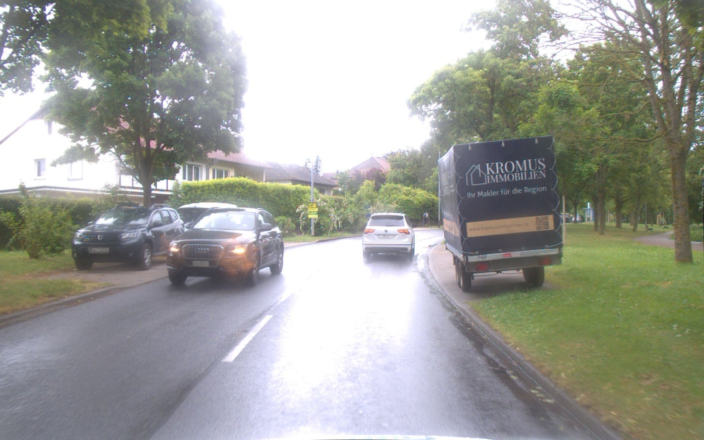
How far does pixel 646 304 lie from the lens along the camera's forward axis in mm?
8854

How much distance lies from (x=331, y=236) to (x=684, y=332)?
3069 centimetres

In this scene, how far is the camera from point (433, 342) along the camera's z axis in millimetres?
7466

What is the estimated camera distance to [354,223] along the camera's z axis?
41874 mm

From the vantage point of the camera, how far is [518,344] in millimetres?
6976

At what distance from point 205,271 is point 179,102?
980 cm

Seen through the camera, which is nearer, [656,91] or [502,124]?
[656,91]

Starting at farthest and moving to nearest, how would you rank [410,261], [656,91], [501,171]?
1. [410,261]
2. [656,91]
3. [501,171]

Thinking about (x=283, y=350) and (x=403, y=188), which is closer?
(x=283, y=350)

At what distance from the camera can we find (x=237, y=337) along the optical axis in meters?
7.42

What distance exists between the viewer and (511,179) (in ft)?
35.6

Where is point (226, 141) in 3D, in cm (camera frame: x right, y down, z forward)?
(-490, -265, 2203)

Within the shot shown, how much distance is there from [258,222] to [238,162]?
36.9m

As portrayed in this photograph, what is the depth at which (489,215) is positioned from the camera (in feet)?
35.8

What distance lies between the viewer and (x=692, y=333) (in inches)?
264

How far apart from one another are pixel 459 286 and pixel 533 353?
6.73m

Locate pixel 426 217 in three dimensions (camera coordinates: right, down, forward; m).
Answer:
(7.64, 0.11, 65.52)

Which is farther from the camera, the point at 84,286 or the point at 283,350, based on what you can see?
the point at 84,286

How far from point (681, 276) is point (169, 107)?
18.3m

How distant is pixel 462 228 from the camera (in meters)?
11.1

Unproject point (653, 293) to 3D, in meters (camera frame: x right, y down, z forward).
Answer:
(4.85, 1.20, 9.73)

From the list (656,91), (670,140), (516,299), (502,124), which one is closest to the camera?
(516,299)

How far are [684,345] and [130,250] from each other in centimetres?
1224
